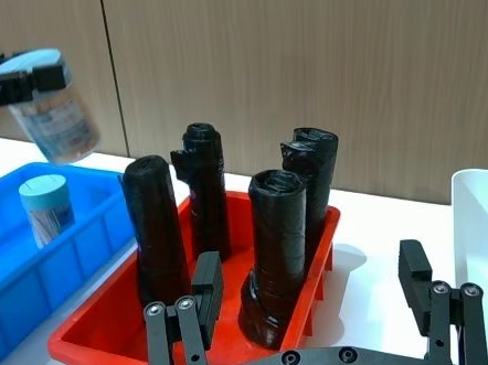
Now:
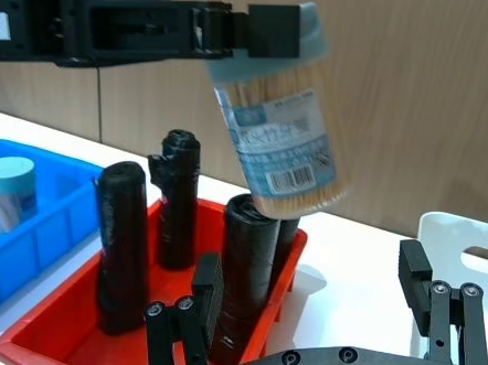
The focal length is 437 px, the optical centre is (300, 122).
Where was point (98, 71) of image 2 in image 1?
[117, 90]
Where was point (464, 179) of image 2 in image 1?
out of view
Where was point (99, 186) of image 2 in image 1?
[125, 183]
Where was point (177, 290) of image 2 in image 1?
hidden
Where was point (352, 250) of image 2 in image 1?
[389, 225]
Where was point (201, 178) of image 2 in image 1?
[229, 176]
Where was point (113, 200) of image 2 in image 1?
[139, 193]
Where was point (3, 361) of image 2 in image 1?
[56, 358]
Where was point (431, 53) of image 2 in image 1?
[438, 13]
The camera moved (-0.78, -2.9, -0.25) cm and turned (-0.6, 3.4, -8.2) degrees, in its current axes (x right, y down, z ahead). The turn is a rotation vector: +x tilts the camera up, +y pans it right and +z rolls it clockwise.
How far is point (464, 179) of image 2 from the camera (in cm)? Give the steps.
Match in image 1: out of view, so can't triangulate
Depth by eye ≈ 57.9 cm
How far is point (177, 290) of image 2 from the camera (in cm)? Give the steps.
Match in image 1: hidden, so can't triangulate
Depth by eye ≈ 46.6 cm
